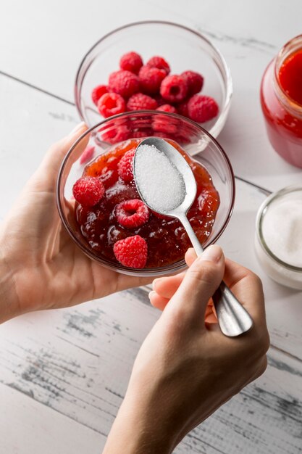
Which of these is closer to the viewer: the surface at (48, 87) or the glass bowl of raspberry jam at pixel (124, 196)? the glass bowl of raspberry jam at pixel (124, 196)
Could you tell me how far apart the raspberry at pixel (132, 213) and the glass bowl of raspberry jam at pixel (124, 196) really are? about 1.3 cm
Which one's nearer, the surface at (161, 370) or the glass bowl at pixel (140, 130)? the surface at (161, 370)
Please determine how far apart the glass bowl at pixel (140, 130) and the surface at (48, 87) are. about 11.3 cm
